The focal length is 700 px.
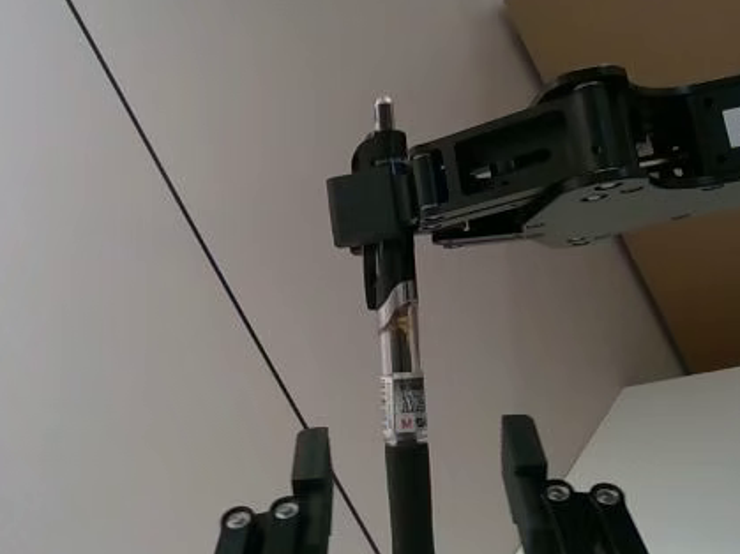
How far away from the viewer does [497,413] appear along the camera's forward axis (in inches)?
27.10

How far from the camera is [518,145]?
154 mm

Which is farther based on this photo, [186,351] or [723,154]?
[186,351]

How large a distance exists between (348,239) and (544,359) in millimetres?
570

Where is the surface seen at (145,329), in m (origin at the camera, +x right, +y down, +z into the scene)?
(-0.152, 0.035, 0.480)

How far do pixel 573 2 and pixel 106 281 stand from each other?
0.632m

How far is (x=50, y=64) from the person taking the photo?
481mm

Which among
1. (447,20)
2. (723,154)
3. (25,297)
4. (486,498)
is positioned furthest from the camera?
(447,20)

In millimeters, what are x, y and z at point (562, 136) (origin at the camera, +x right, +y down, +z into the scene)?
(41, -30, 146)

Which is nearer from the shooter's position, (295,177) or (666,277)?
(295,177)

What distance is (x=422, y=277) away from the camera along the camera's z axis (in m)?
0.670

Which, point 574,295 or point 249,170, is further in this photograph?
point 574,295

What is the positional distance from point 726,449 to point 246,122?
1.736 ft

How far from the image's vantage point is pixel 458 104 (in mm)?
778

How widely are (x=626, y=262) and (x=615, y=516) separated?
2.763 ft

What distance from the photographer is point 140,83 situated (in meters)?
0.522

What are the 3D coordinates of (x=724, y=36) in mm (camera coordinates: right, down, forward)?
(385, -260, 721)

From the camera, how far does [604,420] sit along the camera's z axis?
0.795 meters

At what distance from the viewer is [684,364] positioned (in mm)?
953

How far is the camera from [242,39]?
596 mm

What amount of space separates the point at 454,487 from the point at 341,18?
461mm

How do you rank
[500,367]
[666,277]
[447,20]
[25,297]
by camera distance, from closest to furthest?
1. [25,297]
2. [500,367]
3. [447,20]
4. [666,277]

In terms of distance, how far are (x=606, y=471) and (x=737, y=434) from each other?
128mm
